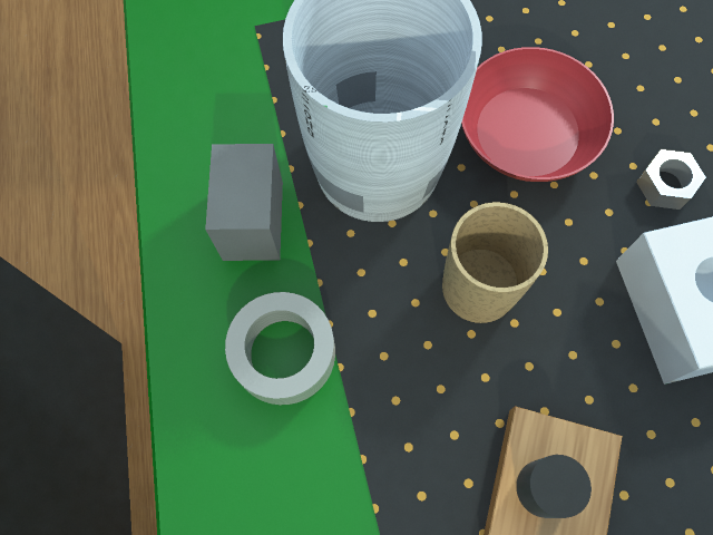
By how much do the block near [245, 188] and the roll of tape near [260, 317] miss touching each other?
around 2.3 centimetres

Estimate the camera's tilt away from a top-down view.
around 20°

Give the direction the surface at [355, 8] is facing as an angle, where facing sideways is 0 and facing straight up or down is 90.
around 1°

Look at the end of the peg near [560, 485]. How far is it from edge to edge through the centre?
around 2.4 centimetres

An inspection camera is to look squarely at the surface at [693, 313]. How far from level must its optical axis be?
around 90°

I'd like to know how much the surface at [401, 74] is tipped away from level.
around 86°

